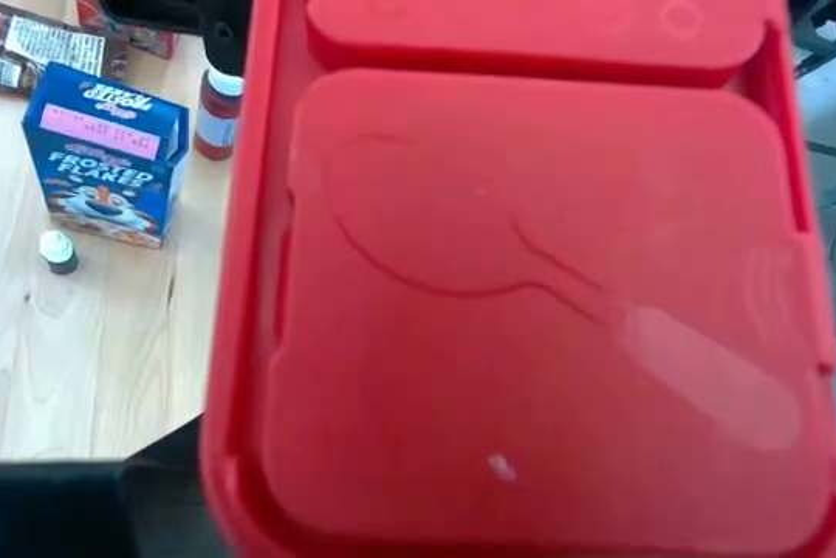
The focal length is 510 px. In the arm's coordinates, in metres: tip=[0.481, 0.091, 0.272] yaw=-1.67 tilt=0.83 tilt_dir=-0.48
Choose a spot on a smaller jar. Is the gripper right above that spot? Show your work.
Smaller jar: pixel (219, 141)
Spot straight below the gripper: (241, 450)
Gap right in the image ~ -0.047 m
Gap up in the image ~ 0.224 m
Image right, in the arm's axes = (cos(yaw), sin(yaw)) = (cos(-1.67), sin(-1.67)) = (-0.099, -0.995)
Image up, in the arm's axes = (-sin(yaw), cos(yaw)) = (0.995, -0.099)
Move = gap right * image right + gap up * image up = -0.047 * (-0.099, -0.995) + 0.224 * (0.995, -0.099) = (0.228, 0.025) m
Goal = tip + move = (0.481, 0.091) + (0.228, 0.025) = (0.709, 0.116) m
Length of the move = sqrt(0.228**2 + 0.025**2) = 0.229 m
Lined up (within 0.02 m)? 0.229 >= 0.02, so no
